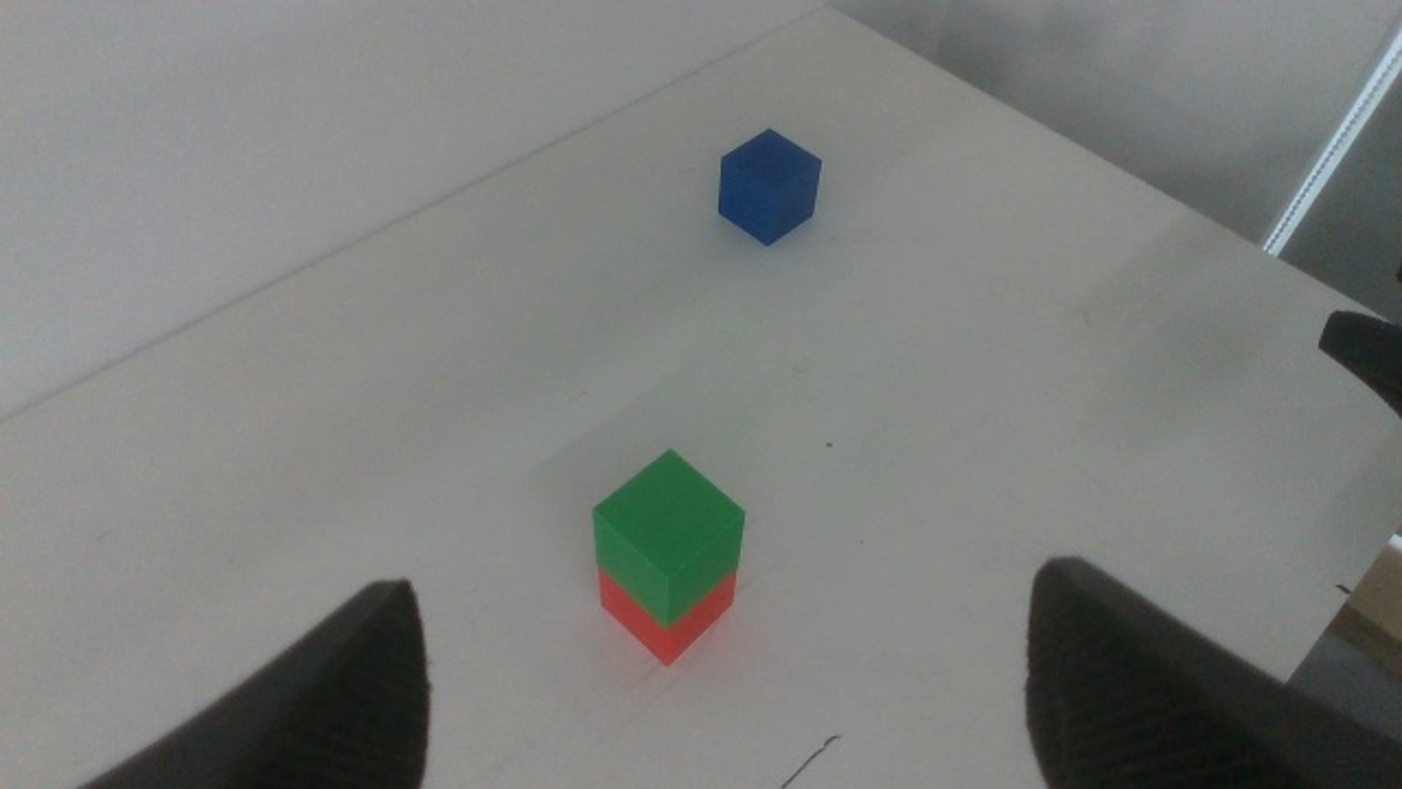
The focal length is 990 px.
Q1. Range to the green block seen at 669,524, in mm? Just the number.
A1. 440

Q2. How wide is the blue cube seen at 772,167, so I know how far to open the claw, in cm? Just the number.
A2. 7.5

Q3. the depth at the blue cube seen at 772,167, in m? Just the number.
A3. 0.692

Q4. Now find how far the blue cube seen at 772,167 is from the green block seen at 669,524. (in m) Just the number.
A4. 0.339

